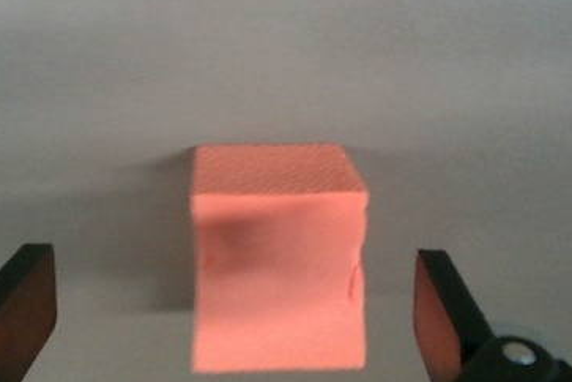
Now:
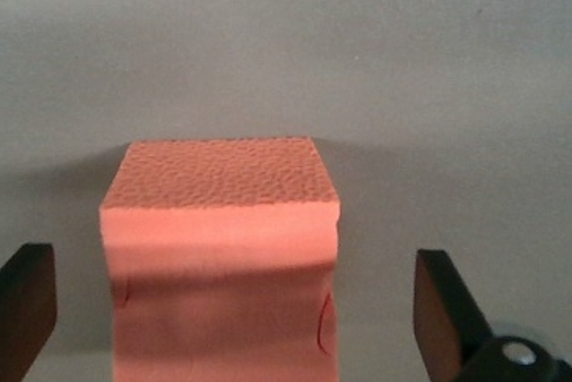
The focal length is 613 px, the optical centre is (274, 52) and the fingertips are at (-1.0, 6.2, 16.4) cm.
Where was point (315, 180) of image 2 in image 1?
[348, 177]
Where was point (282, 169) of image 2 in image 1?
[321, 168]
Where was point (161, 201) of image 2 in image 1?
[234, 190]
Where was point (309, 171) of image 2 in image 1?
[342, 169]
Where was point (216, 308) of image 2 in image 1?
[274, 275]
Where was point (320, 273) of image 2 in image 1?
[351, 249]
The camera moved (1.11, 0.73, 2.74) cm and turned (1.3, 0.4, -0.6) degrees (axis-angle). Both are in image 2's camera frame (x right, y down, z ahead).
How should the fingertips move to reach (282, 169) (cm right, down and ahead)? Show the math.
Same point in image 1: (321, 168)
Lens distortion: small
Corrected for the turn = (321, 168) rotated by (-1.3, -0.4, 0.6) degrees = (316, 183)
Disparity in x = 316 − 282 = 34 px
Pixels from centre = 316 − 274 = 42 px
Depth = (focal length × move right − pixels from centre × move ahead) / disparity = (613 × 1.11 − 42 × 2.74) / 34 = (680.43 − 115.08) / 34 = 565.35 / 34 = 16.6 cm
Right of the camera = (x − centre x) × depth / focal length = (282 − 274) × 16.6 / 613 = 0.2 cm
Down from the camera = (y − centre y) × depth / focal length = (169 − 52) × 16.6 / 613 = 3.2 cm
From the fingertips = (right, down, depth) − fingertips = (0.2, 3.2, 16.6) − (-1.0, 6.2, 16.4) = (1.2, -3.0, 0.2) cm
If I closed now, would that point be between the fingertips? no
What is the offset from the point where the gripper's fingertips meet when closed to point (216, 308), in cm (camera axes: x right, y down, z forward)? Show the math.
Same point in image 1: (274, 275)
Lens distortion: small
Corrected for the turn = (274, 275) rotated by (-1.3, -0.4, 0.6) degrees = (267, 291)
Disparity in x = 267 − 216 = 51 px
Pixels from centre = 267 − 274 = -7 px
Depth = (focal length × move right − pixels from centre × move ahead) / disparity = (613 × 1.11 − (-7) × 2.74) / 51 = (680.43 − (-19.18)) / 51 = 699.61 / 51 = 13.7 cm
Right of the camera = (x − centre x) × depth / focal length = (216 − 274) × 13.7 / 613 = -1.3 cm
Down from the camera = (y − centre y) × depth / focal length = (308 − 52) × 13.7 / 613 = 5.7 cm
From the fingertips = (right, down, depth) − fingertips = (-1.3, 5.7, 13.7) − (-1.0, 6.2, 16.4) = (-0.3, -0.5, -2.7) cm
If I closed now, would that point be between the fingertips? maybe
